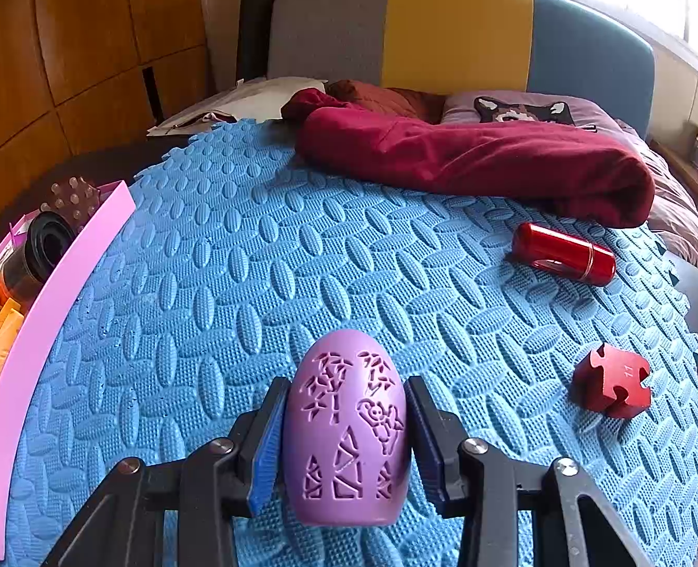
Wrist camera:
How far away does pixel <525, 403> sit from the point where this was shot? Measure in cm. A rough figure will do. 12cm
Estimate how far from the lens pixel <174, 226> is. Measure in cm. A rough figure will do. 21cm
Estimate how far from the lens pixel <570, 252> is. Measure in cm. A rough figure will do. 16cm
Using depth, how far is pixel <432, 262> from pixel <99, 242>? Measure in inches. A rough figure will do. 9in
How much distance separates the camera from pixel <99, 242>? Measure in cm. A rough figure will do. 19cm
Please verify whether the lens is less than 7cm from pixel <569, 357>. no
